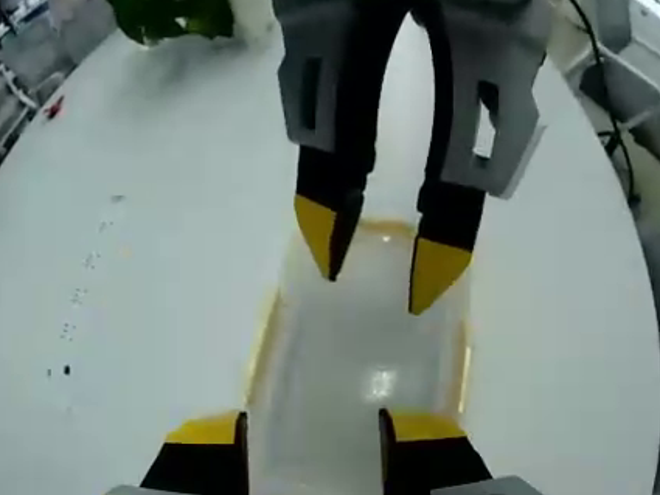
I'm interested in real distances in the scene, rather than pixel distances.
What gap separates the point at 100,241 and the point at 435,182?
14.05 inches

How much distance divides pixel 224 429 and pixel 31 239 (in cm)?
47.3

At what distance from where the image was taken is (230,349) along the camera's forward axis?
237mm

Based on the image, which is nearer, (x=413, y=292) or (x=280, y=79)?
(x=280, y=79)

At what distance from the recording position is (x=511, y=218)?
0.878 ft

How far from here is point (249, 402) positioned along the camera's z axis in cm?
21.6

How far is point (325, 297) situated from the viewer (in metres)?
0.251

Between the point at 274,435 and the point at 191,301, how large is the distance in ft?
0.425

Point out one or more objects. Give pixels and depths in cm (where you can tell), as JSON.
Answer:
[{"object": "white table", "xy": [120, 353], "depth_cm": 24.1}, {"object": "clear plastic food container", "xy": [357, 379]}]

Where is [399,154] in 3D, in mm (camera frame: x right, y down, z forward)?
(70, -92, 314)

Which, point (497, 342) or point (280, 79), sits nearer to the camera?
point (280, 79)

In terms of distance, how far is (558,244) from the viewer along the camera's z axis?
9.83 inches

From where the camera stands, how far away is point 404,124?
33.5 cm

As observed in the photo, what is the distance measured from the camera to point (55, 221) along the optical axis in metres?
0.338

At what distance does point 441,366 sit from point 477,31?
0.209 meters

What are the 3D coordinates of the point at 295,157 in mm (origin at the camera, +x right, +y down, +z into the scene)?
(-34, -91, 325)

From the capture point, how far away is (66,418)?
210mm

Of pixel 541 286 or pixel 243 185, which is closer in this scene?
pixel 541 286
